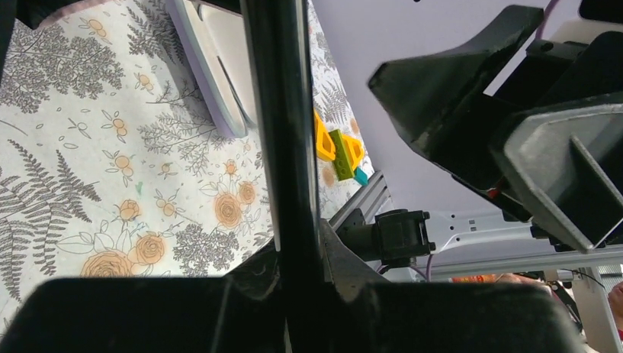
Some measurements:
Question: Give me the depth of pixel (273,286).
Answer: 73 mm

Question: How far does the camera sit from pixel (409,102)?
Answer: 159 mm

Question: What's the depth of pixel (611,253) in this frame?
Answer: 680 mm

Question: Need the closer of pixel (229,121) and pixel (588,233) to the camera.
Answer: pixel (588,233)

